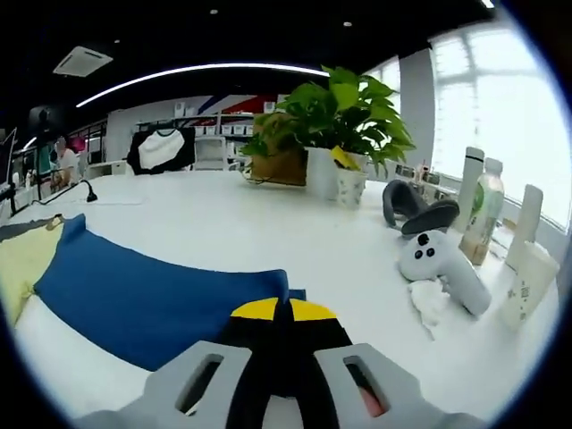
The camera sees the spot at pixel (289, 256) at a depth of 0.206 metres.
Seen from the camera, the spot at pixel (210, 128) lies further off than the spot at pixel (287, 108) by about 3.986 metres.
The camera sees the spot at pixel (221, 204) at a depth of 0.371 metres.
